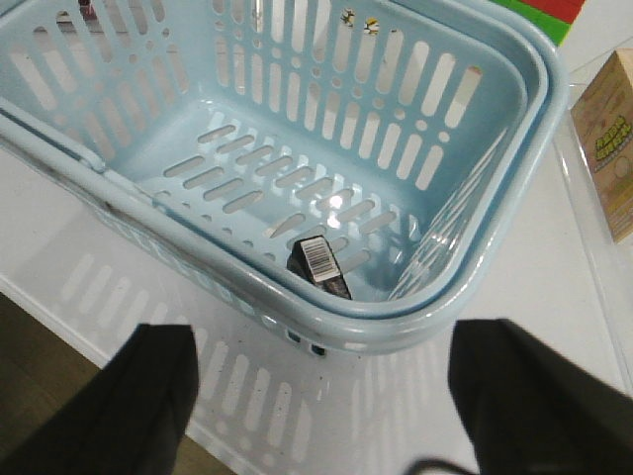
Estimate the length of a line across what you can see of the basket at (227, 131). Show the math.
True span ≈ 22.1 cm
Edge pixels: (61, 177), (528, 177)
Span in the image = 528 - 61 = 467 px
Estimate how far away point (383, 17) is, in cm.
32.3
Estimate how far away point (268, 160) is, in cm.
45.5
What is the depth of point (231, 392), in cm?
36.0
